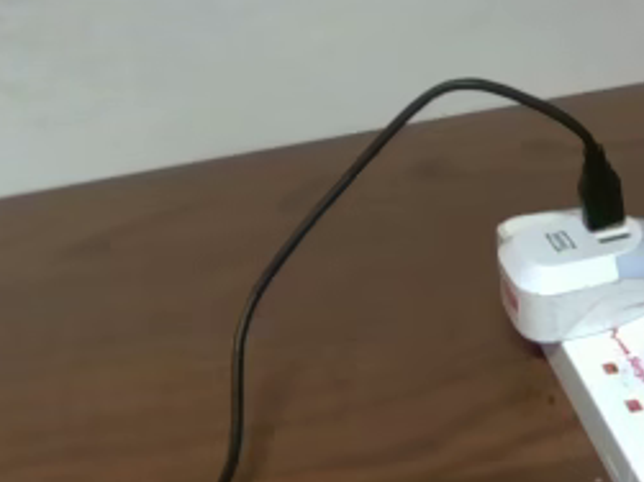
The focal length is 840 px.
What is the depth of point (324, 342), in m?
0.409
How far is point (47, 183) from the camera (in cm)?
61.8
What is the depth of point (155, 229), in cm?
54.1
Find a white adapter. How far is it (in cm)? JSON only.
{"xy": [581, 278], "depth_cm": 32.9}
